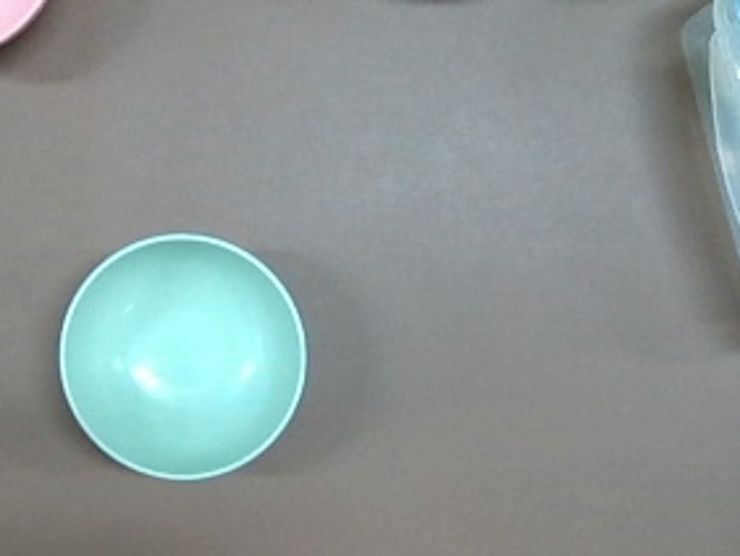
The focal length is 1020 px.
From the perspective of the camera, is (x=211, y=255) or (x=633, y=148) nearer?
(x=211, y=255)

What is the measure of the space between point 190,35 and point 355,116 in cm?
10.6

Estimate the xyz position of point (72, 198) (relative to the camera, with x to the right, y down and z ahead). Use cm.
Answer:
(-17.6, -4.8, 59.4)

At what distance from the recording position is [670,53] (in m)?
0.627

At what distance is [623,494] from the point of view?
2.071ft

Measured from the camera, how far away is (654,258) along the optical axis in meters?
0.629

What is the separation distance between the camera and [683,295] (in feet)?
2.071

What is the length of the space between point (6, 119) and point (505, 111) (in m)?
0.291

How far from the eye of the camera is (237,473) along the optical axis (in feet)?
1.996

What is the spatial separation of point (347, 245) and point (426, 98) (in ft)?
0.313

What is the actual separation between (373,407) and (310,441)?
0.142 feet

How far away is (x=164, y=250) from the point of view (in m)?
0.579

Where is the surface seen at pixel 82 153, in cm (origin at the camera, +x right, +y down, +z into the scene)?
(-16.9, -7.3, 59.5)

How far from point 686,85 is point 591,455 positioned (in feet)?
0.731

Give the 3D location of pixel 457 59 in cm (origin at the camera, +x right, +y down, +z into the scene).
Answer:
(4.9, -12.5, 61.5)

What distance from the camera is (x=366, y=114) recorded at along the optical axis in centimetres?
61.1

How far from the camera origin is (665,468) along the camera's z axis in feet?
2.078

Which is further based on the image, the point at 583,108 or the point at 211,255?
the point at 583,108

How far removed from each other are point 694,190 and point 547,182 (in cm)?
8.6

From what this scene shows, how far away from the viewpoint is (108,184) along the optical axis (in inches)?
23.49
